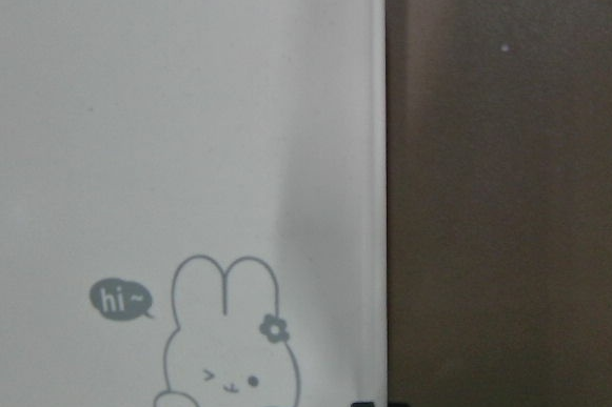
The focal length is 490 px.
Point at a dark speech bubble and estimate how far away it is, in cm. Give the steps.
Position in the image: (120, 301)
Edges: (121, 280), (121, 320)
Apparent span = 320 - 280 = 40 px
Actual span ≈ 1.6 cm
Depth = focal length · actual span / apparent span = 490 · 1.6 / 40 = 19.6 cm
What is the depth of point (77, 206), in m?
0.197
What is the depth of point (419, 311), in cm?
16.8
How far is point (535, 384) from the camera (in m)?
0.158
